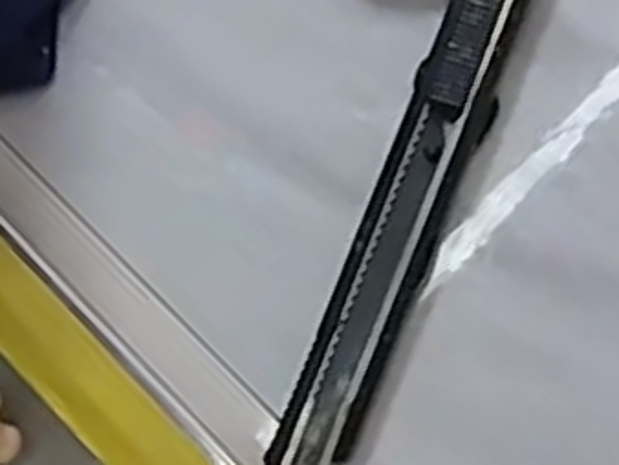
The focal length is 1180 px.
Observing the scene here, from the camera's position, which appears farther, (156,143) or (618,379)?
(156,143)

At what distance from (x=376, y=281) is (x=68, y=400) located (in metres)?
0.062

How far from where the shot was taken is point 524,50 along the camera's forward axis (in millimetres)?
243

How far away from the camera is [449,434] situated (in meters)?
0.230

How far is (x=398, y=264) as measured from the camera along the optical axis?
0.231 meters

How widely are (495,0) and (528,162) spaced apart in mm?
33

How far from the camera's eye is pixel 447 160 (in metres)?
0.233

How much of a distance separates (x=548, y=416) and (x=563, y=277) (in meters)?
0.027

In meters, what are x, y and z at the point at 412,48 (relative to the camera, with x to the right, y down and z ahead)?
(0.022, -0.038, 0.245)

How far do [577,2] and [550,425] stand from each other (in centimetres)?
8.7

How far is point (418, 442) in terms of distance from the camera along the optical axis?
0.231m

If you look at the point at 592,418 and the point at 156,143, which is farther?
the point at 156,143

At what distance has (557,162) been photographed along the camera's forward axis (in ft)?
0.776

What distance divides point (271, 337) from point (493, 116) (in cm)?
6.4

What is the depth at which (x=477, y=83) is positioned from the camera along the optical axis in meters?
0.233

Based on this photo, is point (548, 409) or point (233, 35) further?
point (233, 35)

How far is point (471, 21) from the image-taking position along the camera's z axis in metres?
0.233

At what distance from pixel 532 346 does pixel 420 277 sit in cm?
2.6

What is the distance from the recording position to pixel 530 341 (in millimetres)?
230

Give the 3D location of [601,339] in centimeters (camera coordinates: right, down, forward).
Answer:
(5.7, 2.1, 22.8)

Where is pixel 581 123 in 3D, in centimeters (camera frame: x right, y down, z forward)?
(5.5, -2.2, 23.7)
